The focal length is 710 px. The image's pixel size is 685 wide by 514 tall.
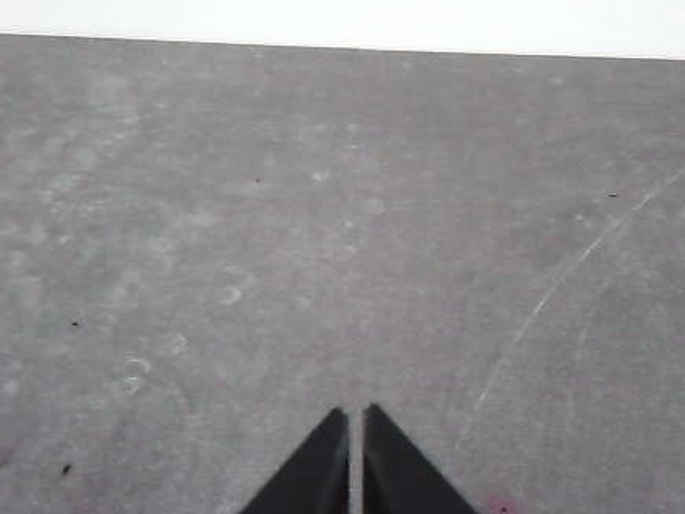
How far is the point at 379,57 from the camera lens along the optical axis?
67.9 cm

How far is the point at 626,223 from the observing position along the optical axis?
421 millimetres

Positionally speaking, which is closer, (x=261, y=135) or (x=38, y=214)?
(x=38, y=214)

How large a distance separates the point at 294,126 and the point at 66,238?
20.3 cm

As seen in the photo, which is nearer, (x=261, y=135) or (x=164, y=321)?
(x=164, y=321)

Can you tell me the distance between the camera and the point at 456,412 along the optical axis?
289 millimetres

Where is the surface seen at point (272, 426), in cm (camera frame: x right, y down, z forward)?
(-2.8, 6.8, 28.1)

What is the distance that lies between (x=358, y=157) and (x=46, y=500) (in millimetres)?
311

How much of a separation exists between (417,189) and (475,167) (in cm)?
5.4

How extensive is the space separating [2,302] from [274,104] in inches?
11.52

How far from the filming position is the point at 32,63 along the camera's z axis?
642 mm

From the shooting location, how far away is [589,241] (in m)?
0.404

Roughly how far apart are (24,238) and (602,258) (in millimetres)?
320

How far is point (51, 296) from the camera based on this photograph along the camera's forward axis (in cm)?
35.1

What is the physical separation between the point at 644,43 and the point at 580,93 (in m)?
0.131

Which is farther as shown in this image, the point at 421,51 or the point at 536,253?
the point at 421,51

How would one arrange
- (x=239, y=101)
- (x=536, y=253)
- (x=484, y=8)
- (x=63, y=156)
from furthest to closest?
1. (x=484, y=8)
2. (x=239, y=101)
3. (x=63, y=156)
4. (x=536, y=253)

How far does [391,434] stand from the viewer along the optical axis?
10.8cm

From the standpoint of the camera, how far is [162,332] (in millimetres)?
329

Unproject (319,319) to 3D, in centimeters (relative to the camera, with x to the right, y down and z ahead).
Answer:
(-1.1, 3.0, 34.0)

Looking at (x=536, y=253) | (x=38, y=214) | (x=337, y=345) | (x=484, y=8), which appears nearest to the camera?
(x=337, y=345)

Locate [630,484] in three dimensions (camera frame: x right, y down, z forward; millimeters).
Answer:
(106, 84, 261)

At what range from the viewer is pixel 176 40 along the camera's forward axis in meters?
0.708
